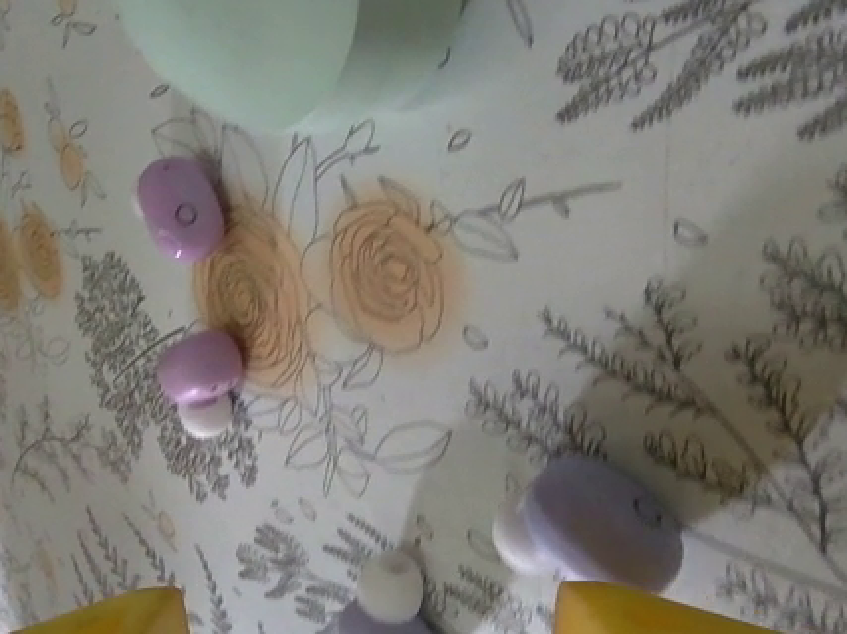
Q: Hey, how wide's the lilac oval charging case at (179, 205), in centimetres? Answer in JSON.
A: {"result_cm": 1.5}
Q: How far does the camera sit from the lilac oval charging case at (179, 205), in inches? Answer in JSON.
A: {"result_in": 5.9}
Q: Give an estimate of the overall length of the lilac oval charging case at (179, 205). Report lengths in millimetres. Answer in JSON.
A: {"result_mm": 21}
